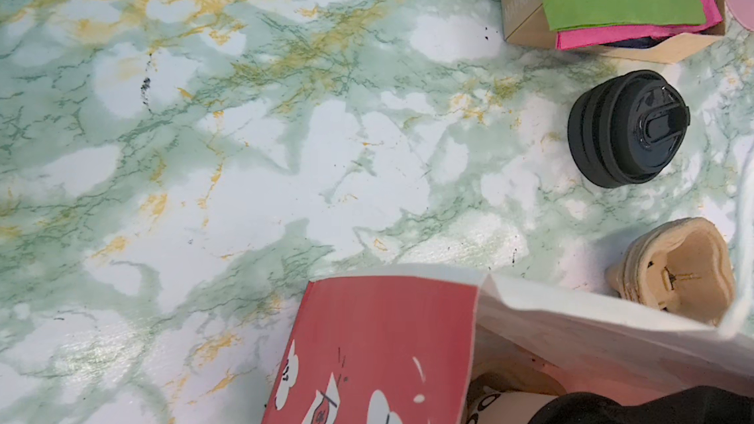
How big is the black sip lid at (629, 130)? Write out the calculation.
Physical size ≈ 8.5 cm
Edge pixels: (605, 82), (653, 177)
Apparent size = √((653 - 605)² + (177 - 82)²) = 106 px
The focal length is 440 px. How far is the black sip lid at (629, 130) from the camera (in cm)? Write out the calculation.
Distance = focal length × physical size / apparent size = 440 × 8.5 / 106 = 35.3 cm
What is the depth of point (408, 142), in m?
0.349
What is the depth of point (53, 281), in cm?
26.1
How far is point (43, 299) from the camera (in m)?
0.259
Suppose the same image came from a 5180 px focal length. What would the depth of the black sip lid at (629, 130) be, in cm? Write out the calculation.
Distance = focal length × physical size / apparent size = 5180 × 8.5 / 106 = 415.4 cm
